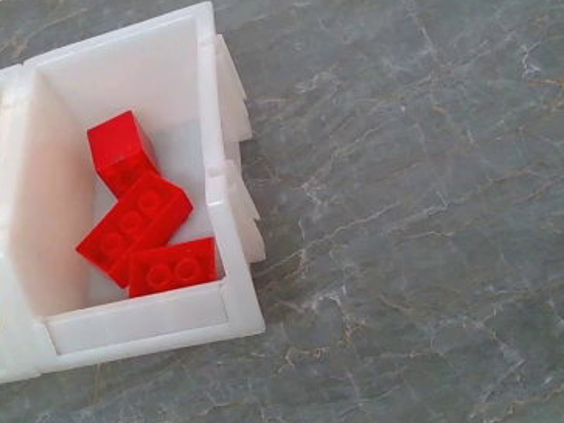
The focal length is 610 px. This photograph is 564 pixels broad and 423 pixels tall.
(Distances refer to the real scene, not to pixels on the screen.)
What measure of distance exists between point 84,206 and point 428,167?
202 millimetres

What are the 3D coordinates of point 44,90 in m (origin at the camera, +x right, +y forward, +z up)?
(-0.140, 0.354, 0.071)

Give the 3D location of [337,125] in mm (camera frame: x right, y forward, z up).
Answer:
(33, 377, 51)

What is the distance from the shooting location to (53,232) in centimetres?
32.3

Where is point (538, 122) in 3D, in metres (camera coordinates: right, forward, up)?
(0.137, 0.342, 0.047)

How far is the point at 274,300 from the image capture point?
31.9cm

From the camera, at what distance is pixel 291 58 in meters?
0.421

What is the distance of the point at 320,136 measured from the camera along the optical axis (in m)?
0.375

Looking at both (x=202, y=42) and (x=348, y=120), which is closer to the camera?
(x=202, y=42)

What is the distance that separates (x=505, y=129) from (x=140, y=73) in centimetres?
21.0

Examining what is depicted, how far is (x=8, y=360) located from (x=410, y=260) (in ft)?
0.692

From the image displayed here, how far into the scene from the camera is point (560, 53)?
1.198 ft

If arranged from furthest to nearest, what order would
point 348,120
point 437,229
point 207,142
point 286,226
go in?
point 348,120
point 286,226
point 437,229
point 207,142

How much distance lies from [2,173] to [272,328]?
164 mm

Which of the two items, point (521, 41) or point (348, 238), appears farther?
point (521, 41)

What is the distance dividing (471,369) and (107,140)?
0.796 feet

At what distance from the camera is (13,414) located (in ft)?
1.047

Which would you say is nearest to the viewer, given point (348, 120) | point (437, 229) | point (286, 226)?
point (437, 229)

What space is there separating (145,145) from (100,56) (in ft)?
0.186

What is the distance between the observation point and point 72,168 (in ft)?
1.184

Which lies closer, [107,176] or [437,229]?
[437,229]

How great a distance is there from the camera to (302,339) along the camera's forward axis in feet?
0.994

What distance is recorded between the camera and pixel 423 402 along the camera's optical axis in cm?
27.2
